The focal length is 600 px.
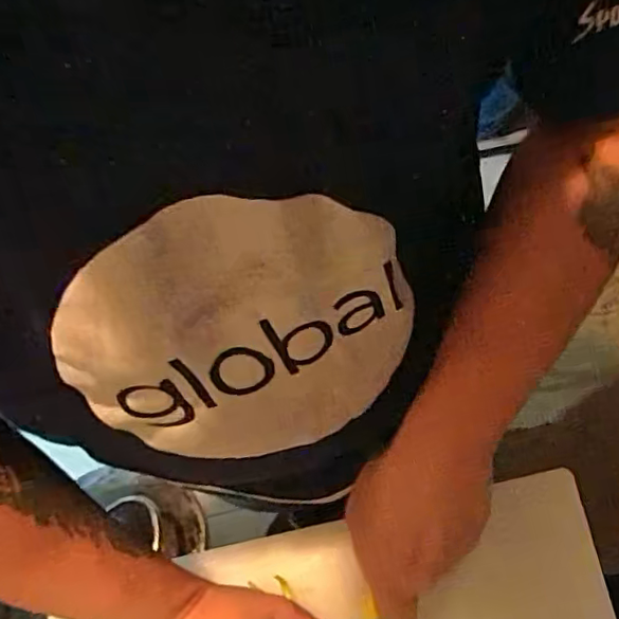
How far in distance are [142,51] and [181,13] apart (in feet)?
0.093

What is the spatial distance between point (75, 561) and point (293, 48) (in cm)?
31.4

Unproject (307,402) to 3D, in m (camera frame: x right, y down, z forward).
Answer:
(0.001, 0.051, 0.314)

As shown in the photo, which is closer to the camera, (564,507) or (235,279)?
(235,279)

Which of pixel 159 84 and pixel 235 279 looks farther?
pixel 159 84

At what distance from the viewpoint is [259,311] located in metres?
0.267

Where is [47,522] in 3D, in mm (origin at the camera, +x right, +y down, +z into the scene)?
(-136, 119, 347)

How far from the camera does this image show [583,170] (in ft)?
0.962

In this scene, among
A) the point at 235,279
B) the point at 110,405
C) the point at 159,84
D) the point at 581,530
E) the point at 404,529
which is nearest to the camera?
the point at 235,279

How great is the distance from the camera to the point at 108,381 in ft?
0.891

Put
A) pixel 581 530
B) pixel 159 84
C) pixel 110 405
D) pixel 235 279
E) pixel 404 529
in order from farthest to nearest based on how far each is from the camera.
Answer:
pixel 581 530 → pixel 159 84 → pixel 404 529 → pixel 110 405 → pixel 235 279

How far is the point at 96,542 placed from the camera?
372mm

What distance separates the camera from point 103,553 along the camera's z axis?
37.2 centimetres

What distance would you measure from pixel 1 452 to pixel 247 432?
125mm

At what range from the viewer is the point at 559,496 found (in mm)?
478

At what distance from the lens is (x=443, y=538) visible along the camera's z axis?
329mm

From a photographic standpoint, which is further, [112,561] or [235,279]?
[112,561]

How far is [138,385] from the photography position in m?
0.276

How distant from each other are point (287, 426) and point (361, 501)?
0.252 feet

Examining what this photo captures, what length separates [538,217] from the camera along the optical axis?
31.5 centimetres

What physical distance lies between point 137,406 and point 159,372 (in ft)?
0.083

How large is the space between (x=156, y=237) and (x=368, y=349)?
0.121m

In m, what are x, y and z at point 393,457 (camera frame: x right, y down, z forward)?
(0.049, 0.087, 0.334)
